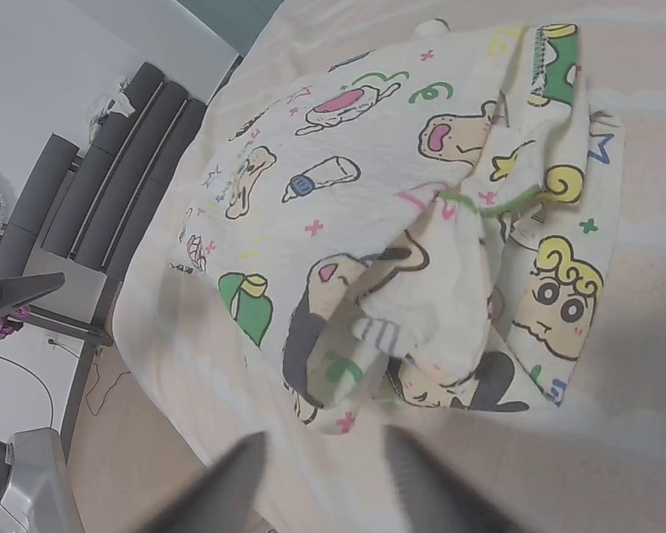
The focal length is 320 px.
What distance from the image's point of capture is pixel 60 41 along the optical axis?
1.135 metres

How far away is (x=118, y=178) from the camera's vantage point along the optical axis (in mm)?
1483

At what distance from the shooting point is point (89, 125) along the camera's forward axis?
1.422m

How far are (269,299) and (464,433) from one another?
93 millimetres

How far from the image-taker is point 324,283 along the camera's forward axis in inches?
3.85

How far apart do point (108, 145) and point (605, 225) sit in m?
1.962

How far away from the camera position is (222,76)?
189.9 centimetres

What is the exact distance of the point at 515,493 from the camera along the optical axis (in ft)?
0.307

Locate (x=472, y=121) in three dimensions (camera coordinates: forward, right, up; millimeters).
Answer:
(124, 60, 62)

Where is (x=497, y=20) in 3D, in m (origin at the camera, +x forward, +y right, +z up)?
(0.188, 0.125, 0.183)

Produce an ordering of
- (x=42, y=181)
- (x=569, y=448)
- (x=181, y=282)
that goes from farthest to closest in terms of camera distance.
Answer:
(x=42, y=181) → (x=181, y=282) → (x=569, y=448)

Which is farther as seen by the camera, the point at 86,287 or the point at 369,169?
the point at 86,287

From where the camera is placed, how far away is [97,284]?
170.9 cm

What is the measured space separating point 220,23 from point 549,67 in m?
2.383

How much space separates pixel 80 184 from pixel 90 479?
1.605m

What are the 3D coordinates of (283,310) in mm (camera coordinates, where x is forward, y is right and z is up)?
(128, -20, -18)

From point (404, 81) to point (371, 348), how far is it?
0.137 m

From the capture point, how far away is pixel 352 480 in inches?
5.21

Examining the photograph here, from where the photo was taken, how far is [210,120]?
1.567ft

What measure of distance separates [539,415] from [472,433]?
26 mm

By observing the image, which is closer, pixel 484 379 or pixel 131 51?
pixel 484 379

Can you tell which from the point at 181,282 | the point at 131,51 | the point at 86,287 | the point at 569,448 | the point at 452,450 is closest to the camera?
the point at 569,448

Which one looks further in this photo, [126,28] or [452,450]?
[126,28]
